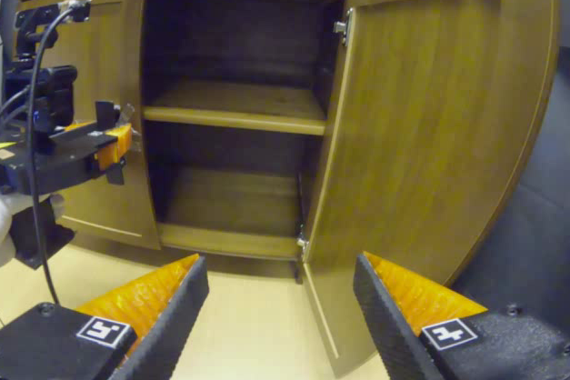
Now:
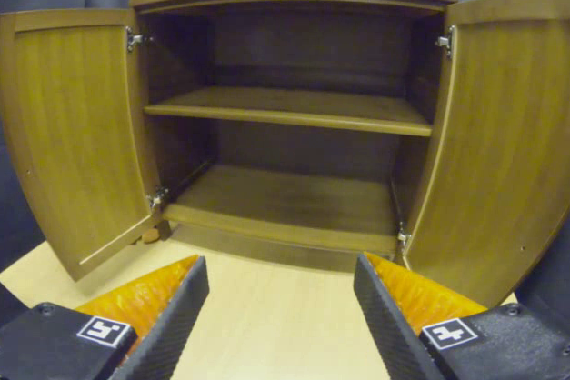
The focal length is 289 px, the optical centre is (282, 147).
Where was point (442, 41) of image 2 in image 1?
[339, 26]
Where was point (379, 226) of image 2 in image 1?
[280, 231]
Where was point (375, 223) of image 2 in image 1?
[276, 228]
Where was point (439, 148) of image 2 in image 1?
[332, 146]
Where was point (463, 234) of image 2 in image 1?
[357, 247]
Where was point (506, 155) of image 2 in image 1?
[402, 164]
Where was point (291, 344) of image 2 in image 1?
[195, 354]
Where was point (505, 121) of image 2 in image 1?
[402, 121]
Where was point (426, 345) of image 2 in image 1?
on the gripper
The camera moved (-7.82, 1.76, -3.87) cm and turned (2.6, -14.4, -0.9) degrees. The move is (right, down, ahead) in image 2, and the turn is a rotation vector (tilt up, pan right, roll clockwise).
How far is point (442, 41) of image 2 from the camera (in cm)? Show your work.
In image 1: (339, 26)
Lens distortion: too large to triangulate
Depth ≈ 35.7 cm
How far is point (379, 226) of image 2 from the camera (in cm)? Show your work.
In image 1: (280, 231)
Lens distortion: too large to triangulate
Depth ≈ 62.2 cm
